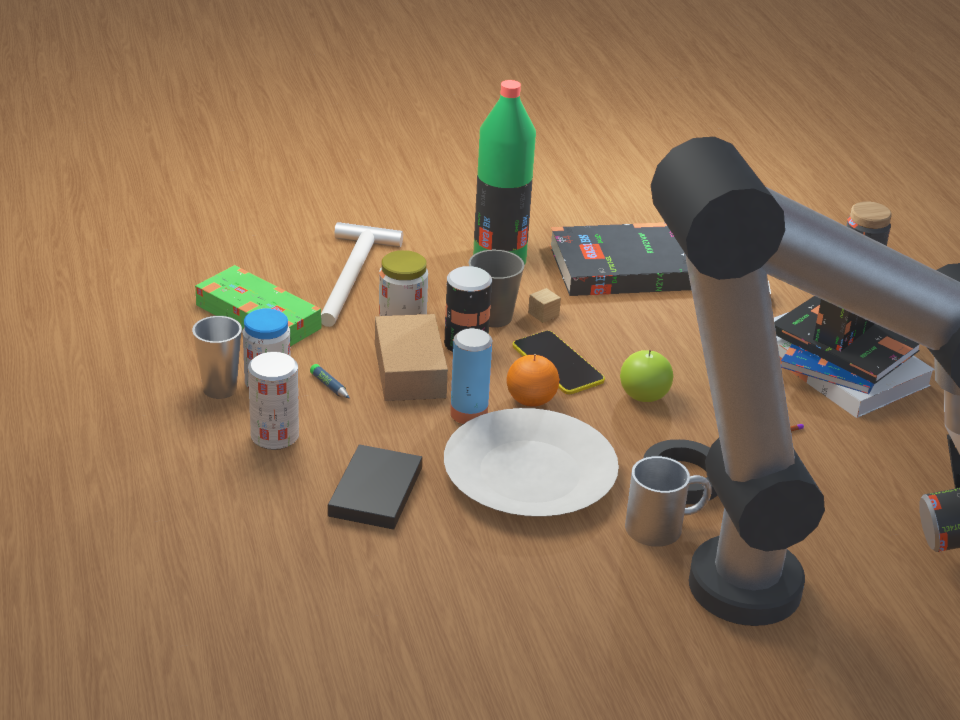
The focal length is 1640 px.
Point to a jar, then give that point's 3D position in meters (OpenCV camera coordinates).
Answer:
(403, 284), at (-0.115, -0.113, 2.459)

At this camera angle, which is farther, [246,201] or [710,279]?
[246,201]

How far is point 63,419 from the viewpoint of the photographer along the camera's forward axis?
2.27 meters

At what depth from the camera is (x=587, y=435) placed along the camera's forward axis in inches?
89.45

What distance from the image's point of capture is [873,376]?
2.36 m

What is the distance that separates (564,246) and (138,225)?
707mm

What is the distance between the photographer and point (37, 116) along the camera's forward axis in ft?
9.95

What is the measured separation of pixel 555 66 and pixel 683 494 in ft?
4.82

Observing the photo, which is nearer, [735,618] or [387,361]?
[735,618]

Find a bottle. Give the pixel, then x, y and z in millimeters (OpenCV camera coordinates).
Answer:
[505, 176], at (40, -285, 2555)

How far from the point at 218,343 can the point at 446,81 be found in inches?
45.23

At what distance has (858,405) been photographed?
2.36m

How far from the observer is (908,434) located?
234.2 cm

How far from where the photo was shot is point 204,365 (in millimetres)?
2298

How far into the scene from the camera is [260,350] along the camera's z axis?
229.6 cm

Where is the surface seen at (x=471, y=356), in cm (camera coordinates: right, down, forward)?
(-1.2, -0.5, 223.6)

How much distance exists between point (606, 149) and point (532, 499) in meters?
1.05

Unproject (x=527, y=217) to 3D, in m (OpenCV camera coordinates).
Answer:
(0.076, -0.228, 2.623)

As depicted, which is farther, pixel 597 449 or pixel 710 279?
pixel 597 449
